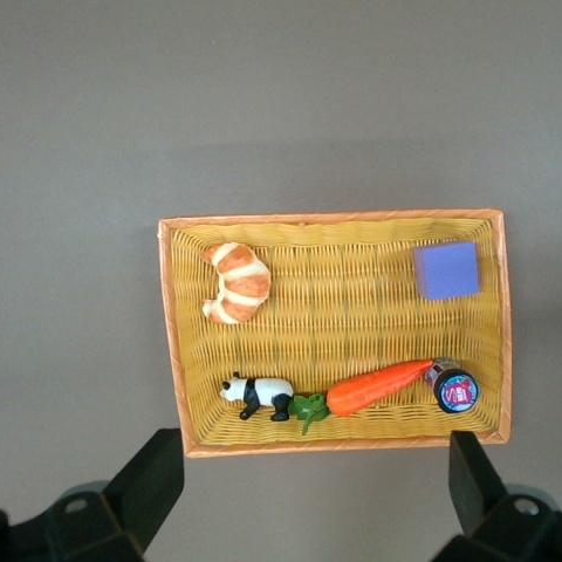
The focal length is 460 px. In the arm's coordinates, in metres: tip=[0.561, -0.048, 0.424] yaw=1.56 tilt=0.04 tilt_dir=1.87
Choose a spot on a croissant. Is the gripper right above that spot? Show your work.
Croissant: pixel (242, 274)
Spot straight below the gripper: (325, 309)
Gap right in the picture: about -0.094 m
Gap up in the picture: about 0.050 m
Picture right, in the arm's axes = (cos(yaw), sin(yaw)) = (cos(1.56), sin(1.56)) = (0.011, 1.000)
Picture up, in the arm's axes = (-sin(yaw), cos(yaw)) = (-1.000, 0.011)
Move = gap right * picture right + gap up * picture up = -0.094 * (0.011, 1.000) + 0.050 * (-1.000, 0.011) = (-0.051, -0.093) m
New position = tip + move = (0.561, -0.048) + (-0.051, -0.093) = (0.510, -0.141) m
Length of the move = sqrt((-0.051)^2 + (-0.093)^2) = 0.106 m
Lined up (within 0.02 m)? 0.106 >= 0.02, so no
